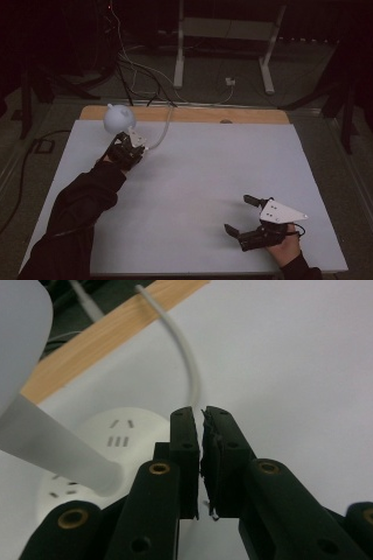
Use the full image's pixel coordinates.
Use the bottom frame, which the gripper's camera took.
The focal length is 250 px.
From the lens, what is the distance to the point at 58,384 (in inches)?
11.74

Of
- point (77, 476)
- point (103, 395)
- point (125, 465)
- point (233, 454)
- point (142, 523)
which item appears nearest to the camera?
point (142, 523)

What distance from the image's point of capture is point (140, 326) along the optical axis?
1.000 ft

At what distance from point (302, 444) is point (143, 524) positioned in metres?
0.156

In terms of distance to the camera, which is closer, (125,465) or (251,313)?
(125,465)

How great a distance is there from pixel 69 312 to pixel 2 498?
1474 millimetres

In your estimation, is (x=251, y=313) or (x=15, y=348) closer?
(x=15, y=348)

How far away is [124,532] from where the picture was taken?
1.88 inches

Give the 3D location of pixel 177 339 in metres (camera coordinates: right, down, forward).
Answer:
(-0.009, -0.080, 0.252)

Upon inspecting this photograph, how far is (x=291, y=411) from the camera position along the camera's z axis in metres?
0.192

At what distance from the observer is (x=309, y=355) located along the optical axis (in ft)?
0.691

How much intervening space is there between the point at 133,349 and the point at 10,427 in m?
0.189

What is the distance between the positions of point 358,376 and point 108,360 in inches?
8.92

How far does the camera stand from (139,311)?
32.1 centimetres

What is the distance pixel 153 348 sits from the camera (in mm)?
259

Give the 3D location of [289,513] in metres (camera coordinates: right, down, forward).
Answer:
(0.020, 0.019, 0.051)

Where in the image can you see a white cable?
[188,356]

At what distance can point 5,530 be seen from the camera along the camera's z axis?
20.5cm
